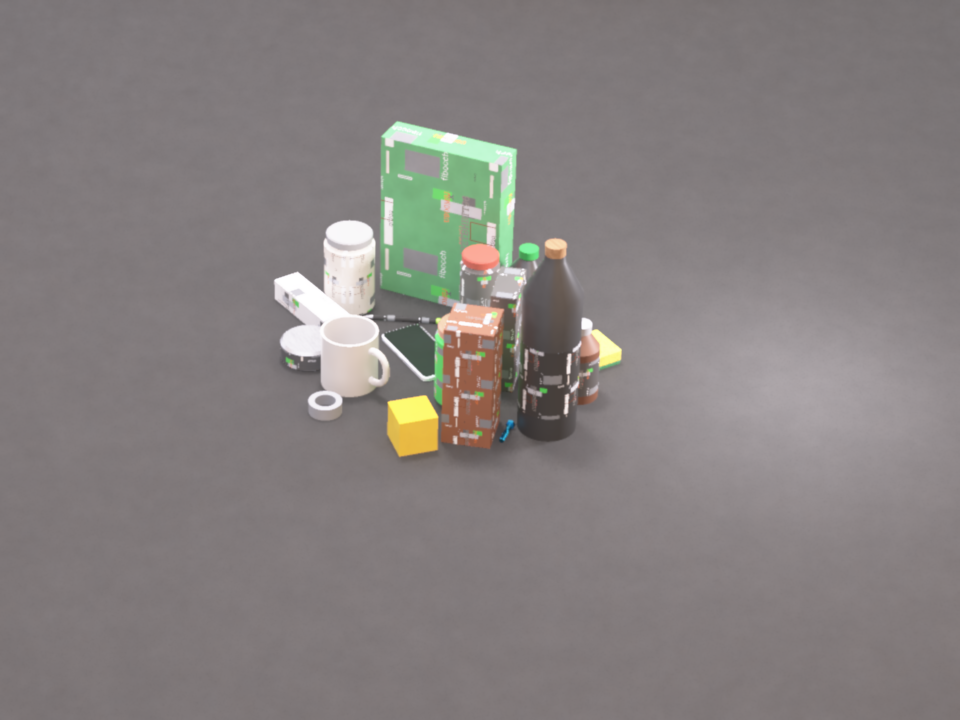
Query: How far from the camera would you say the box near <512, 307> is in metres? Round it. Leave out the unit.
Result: 3.5
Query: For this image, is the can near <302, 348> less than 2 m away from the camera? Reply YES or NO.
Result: NO
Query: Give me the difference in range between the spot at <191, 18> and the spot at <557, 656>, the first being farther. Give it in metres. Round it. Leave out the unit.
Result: 1.6
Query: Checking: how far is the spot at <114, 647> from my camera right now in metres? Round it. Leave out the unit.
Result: 3.1
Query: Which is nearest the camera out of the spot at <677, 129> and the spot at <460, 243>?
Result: spot at <460, 243>
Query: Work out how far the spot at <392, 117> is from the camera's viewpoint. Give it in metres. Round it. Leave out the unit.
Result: 4.4
